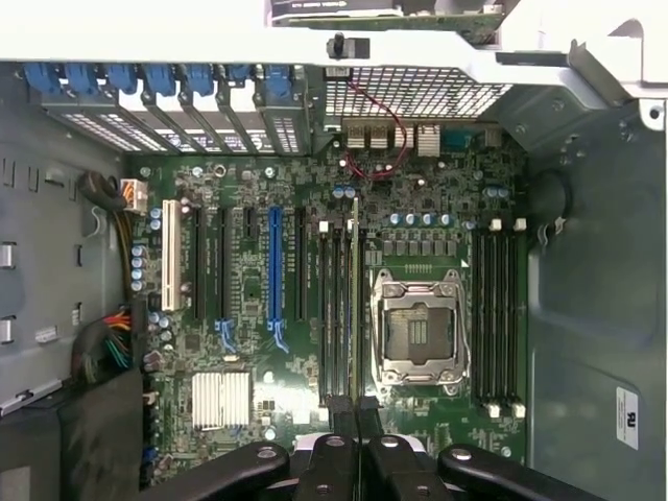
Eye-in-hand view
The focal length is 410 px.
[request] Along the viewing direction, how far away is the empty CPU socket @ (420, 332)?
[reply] 0.332m
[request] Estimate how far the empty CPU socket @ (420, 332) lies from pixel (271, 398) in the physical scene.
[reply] 0.131m
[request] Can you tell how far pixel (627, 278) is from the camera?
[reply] 0.223m
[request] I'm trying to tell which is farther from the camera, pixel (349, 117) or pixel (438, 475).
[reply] pixel (349, 117)
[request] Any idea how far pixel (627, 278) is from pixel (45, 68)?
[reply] 0.326m
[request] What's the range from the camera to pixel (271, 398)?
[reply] 0.330m
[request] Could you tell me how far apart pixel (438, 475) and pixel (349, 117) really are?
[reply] 0.256m
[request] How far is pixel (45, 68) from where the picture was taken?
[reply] 0.206m
